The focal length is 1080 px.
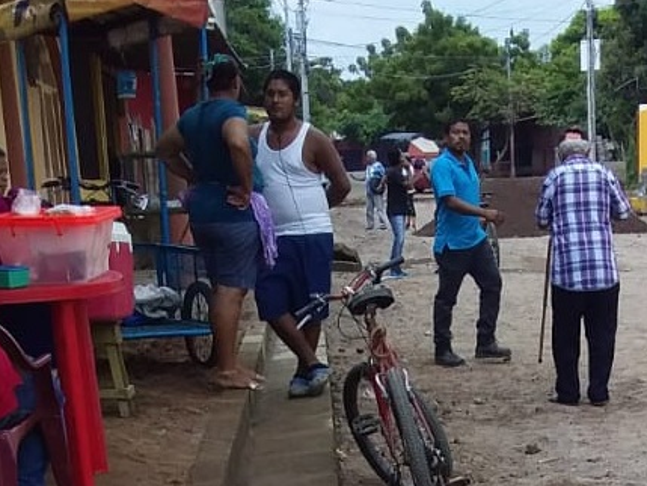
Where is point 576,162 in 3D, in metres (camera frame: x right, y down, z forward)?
(1.51, -0.48, 6.37)

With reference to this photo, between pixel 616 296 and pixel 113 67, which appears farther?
pixel 113 67

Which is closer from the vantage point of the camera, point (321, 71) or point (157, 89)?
point (157, 89)

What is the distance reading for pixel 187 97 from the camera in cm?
2086

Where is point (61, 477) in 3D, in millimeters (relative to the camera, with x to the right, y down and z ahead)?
(-865, 779, 3677)

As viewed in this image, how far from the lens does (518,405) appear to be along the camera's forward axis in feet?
20.8

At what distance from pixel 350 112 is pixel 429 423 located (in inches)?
2518

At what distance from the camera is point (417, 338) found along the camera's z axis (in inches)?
345

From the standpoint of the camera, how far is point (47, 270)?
163 inches

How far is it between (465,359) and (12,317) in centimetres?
411

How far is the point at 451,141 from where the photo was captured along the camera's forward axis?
738 cm

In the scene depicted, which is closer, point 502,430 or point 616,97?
point 502,430

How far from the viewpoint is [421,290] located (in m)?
12.0

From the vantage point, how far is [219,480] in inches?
177

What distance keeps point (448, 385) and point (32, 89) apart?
223 inches

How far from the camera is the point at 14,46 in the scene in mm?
9057

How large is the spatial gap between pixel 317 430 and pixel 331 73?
72139mm

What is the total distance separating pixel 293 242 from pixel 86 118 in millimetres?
8818

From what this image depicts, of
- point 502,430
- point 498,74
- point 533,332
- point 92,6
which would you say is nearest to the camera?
point 502,430

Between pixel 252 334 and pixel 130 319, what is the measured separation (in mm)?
1840

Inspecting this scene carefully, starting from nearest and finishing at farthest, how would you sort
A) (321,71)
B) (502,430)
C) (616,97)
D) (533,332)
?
(502,430) < (533,332) < (616,97) < (321,71)

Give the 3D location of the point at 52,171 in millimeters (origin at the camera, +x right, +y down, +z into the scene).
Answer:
(-2708, -712, 11298)

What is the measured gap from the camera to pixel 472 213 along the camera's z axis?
7.12 metres
